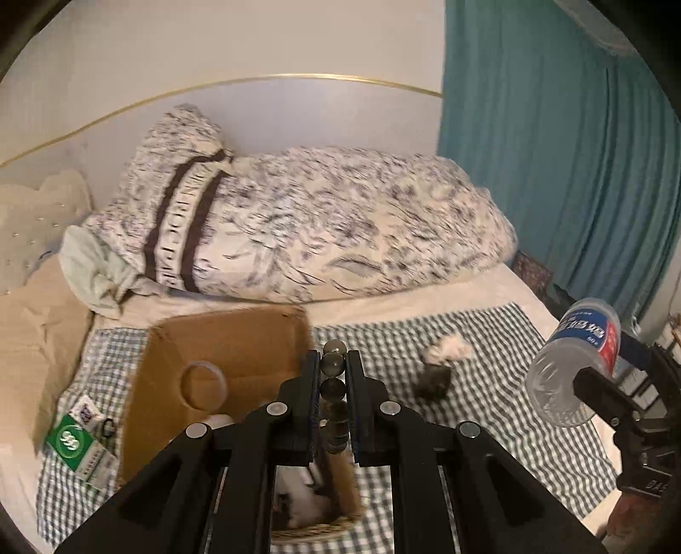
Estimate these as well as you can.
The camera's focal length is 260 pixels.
Would you say the point at (290, 138) sits under 200 centimetres away from the camera? True or false?
true
Let me know the depth of the point at (447, 436). In cm, please.
6.7 centimetres
Say which is nearer to the lens: the point at (242, 353) or the point at (253, 275).
the point at (242, 353)
Figure out whether the point at (367, 313) or the point at (353, 100) is nearer the camera.
the point at (367, 313)
From this vantage point, how far off is the point at (351, 215) (cm)?
57.7 centimetres
Roughly how far is the point at (253, 275) from the point at (353, 100) in the actual scene (cm)?
95.0 centimetres
